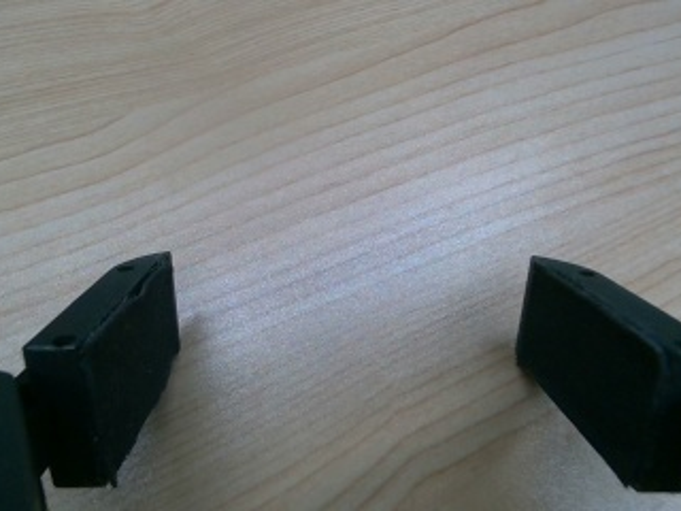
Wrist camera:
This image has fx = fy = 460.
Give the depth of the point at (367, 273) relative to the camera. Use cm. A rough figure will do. 11 centimeters.
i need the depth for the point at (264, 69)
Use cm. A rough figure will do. 15 centimeters.
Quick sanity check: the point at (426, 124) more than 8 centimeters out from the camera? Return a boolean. True
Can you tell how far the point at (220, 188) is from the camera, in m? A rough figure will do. 0.12 meters.
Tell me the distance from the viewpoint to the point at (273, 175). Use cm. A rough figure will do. 13 centimeters.
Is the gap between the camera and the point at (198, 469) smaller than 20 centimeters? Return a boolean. True
